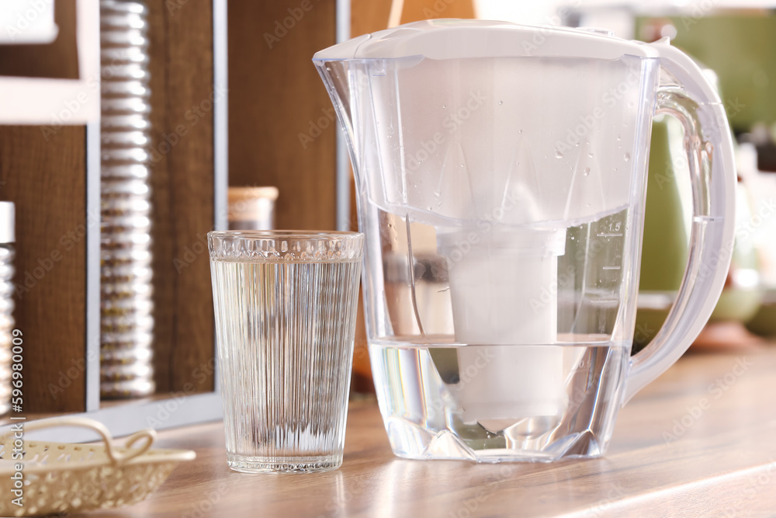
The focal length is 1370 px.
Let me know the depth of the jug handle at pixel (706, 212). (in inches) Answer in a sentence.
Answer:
The jug handle at pixel (706, 212) sits 33 inches from the camera.
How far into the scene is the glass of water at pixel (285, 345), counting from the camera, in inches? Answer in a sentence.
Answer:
The distance between the lens and the glass of water at pixel (285, 345) is 31 inches.
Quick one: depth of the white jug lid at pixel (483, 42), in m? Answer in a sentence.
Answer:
From where the picture was taken, the white jug lid at pixel (483, 42) is about 0.79 meters away.
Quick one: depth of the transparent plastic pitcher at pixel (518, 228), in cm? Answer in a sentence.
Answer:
Measured from the camera, the transparent plastic pitcher at pixel (518, 228) is 80 centimeters away.
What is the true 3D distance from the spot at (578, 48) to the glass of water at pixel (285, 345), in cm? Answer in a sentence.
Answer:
A string stretched from the spot at (578, 48) to the glass of water at pixel (285, 345) would measure 24 centimeters.
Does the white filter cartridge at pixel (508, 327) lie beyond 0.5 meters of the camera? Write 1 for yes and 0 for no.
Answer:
1
